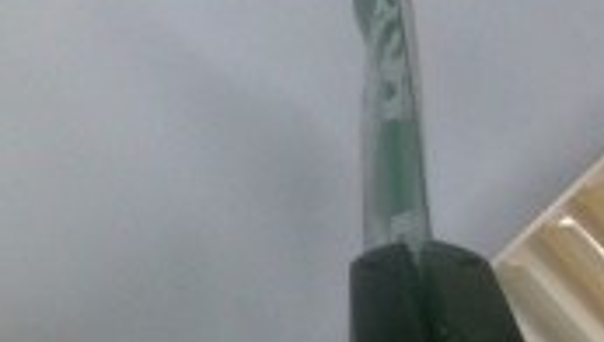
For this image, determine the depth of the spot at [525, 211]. 355 millimeters
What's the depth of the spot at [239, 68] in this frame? 377 millimeters
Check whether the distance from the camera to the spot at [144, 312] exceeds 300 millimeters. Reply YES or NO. YES
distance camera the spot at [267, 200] 371 millimeters
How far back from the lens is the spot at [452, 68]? 366 millimeters
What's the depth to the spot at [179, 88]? 381 millimeters
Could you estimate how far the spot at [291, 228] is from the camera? 368 millimeters
